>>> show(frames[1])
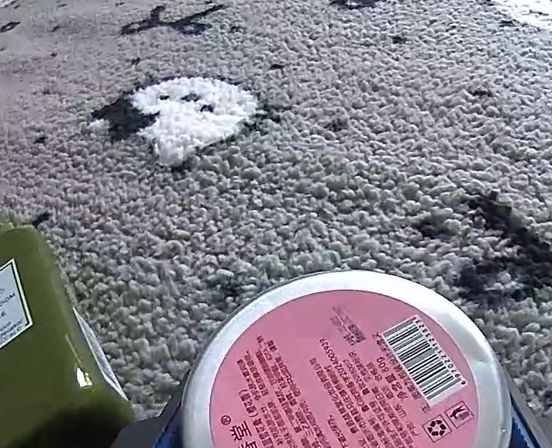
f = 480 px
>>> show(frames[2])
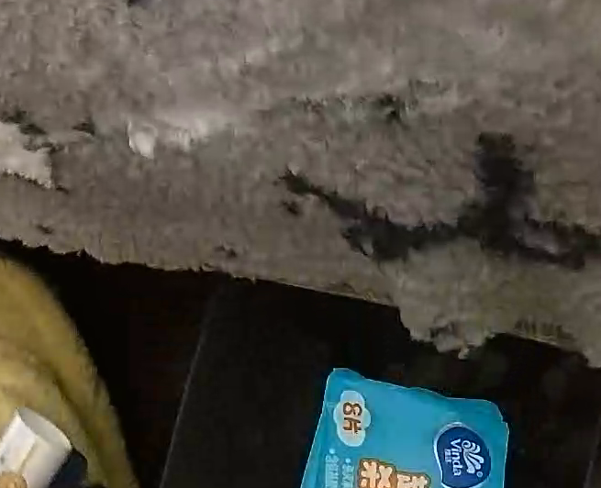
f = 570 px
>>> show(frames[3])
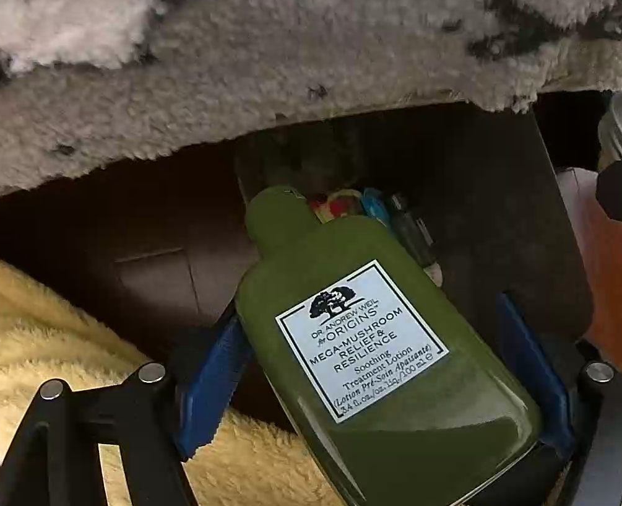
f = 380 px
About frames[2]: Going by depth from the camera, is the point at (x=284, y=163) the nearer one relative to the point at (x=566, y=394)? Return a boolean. true
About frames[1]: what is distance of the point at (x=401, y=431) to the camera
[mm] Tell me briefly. It's roughly 78 mm from the lens.
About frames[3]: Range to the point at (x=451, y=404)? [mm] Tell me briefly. 73 mm from the camera.
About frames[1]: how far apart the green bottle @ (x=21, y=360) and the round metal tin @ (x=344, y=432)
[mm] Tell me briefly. Just about 79 mm.
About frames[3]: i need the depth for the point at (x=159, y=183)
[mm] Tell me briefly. 414 mm or so.
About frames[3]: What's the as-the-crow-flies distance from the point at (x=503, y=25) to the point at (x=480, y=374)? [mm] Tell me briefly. I'd say 115 mm.
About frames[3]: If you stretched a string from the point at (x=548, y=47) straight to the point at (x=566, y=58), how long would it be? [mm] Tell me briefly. Roughly 20 mm in a straight line.
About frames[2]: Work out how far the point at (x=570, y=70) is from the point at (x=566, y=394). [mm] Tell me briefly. It's about 162 mm.
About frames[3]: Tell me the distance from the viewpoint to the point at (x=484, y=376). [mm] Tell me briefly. 74 mm from the camera.
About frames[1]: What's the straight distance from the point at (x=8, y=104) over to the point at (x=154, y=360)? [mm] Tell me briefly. Best guess: 236 mm.
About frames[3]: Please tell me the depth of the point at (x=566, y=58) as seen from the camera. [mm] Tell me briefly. Somewhere near 123 mm.
